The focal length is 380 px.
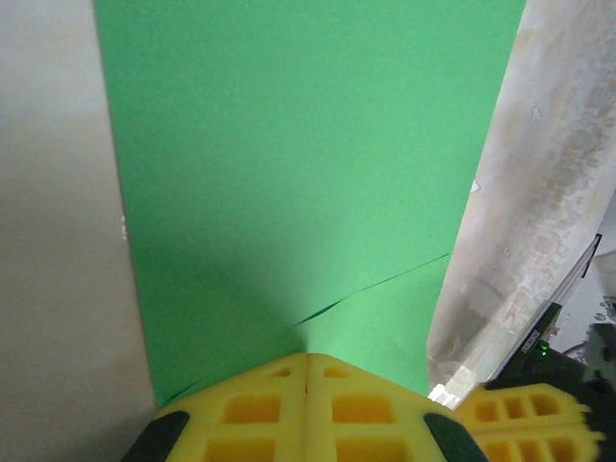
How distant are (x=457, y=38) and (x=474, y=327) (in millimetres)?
164

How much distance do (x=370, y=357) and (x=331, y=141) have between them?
7.6 cm

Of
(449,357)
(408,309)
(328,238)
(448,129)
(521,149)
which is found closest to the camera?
(328,238)

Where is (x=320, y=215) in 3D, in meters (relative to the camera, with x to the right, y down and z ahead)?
(0.004, -0.004, 0.078)

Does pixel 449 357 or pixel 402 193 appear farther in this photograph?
pixel 449 357

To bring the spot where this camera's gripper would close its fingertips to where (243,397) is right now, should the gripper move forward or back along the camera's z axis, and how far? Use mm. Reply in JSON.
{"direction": "back", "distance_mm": 22}

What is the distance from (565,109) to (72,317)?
221 millimetres

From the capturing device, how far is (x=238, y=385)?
0.074 meters

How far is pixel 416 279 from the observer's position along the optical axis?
125 millimetres

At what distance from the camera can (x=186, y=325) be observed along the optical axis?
6.3cm

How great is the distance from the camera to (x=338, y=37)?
0.210 ft

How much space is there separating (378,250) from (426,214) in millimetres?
24

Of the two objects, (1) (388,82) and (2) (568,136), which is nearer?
(1) (388,82)

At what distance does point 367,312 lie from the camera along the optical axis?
0.108 meters

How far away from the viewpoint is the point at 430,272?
0.131 metres

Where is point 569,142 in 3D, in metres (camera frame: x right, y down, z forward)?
(0.153, -0.052, 0.214)

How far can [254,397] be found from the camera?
72mm

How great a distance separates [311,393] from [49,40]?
0.066m

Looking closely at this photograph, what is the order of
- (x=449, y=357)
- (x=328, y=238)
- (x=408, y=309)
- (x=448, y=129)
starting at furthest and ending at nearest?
(x=449, y=357), (x=408, y=309), (x=448, y=129), (x=328, y=238)

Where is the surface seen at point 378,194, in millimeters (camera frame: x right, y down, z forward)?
(18, -9, 91)

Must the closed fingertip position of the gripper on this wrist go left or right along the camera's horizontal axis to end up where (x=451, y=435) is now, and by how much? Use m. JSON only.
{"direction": "right", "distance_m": 0.022}

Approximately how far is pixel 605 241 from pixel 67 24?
28.59 inches

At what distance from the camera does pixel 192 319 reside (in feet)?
0.208

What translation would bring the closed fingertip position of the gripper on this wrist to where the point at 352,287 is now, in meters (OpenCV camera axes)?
(0.012, -0.021, 0.004)

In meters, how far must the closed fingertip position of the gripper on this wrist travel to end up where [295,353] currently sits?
0.008

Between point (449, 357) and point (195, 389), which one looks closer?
point (195, 389)

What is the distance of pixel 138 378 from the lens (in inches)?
2.40
